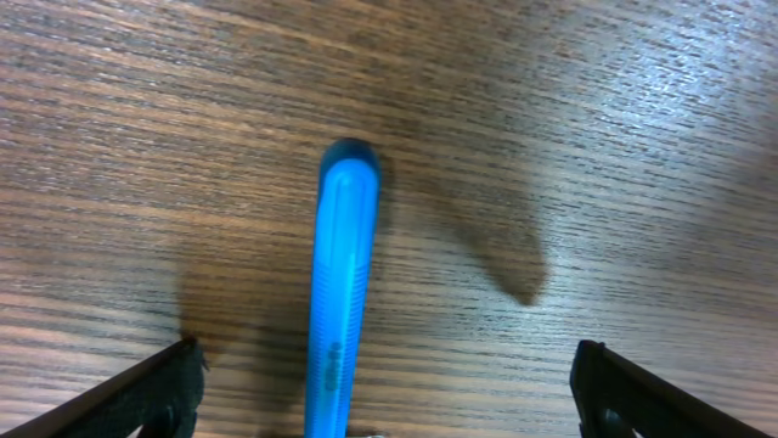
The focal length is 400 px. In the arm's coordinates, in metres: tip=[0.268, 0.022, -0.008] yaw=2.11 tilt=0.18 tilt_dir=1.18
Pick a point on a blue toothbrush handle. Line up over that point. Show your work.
Blue toothbrush handle: pixel (349, 178)
Where the gripper would land: (382, 336)
Gap right in the image: about -0.006 m
Gap up in the image: about 0.052 m
Image right, in the arm's axes = (cos(yaw), sin(yaw)) = (cos(2.11), sin(2.11)) = (-0.513, 0.858)
Image up, in the arm's axes = (-sin(yaw), cos(yaw)) = (-0.858, -0.513)
Move = gap right * image right + gap up * image up = -0.006 * (-0.513, 0.858) + 0.052 * (-0.858, -0.513) = (-0.042, -0.032) m
New position = tip + move = (0.268, 0.022) + (-0.042, -0.032) = (0.226, -0.010) m
Length of the move = sqrt((-0.042)^2 + (-0.032)^2) = 0.053 m
Already lined up (within 0.02 m)? 0.053 >= 0.02, so no
